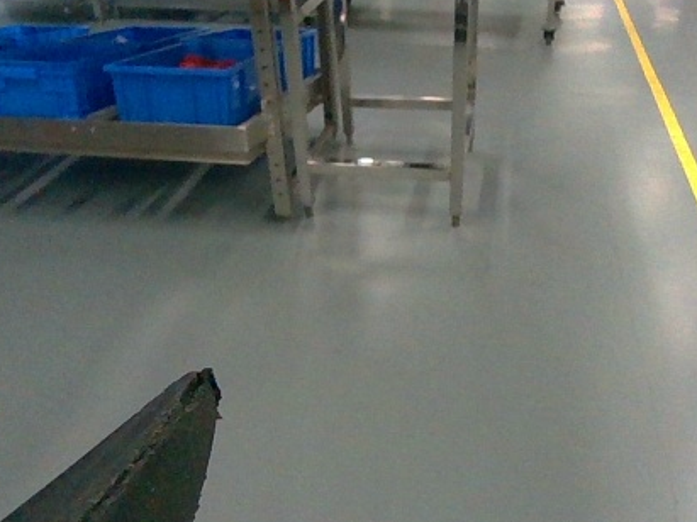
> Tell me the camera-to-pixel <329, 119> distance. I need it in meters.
2.57 m.
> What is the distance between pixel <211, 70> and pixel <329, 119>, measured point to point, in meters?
0.81 m.
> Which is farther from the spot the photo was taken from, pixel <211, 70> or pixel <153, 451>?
Pixel <211, 70>.
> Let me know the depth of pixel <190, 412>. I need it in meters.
0.09 m.
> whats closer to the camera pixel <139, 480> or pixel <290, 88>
Pixel <139, 480>.
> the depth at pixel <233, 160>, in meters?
1.90 m.
